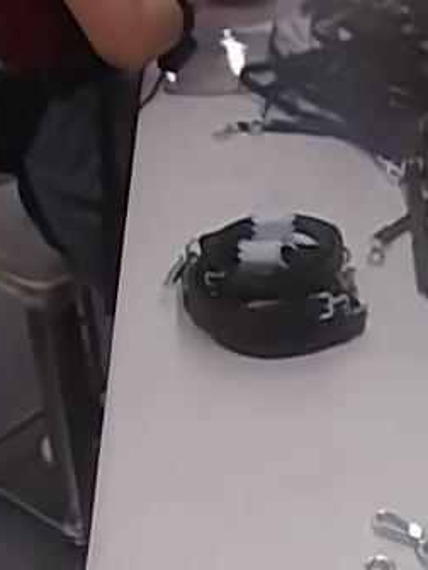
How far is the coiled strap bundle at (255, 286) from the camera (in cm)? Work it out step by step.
Edges: (166, 282), (354, 282)
True size: about 15.9 cm
Size in pixels = 354 - 166 = 188 px
Focal length: about 950 px
Depth = focal length * true size / size in pixels = 950 * 15.9 / 188 = 80.3 cm
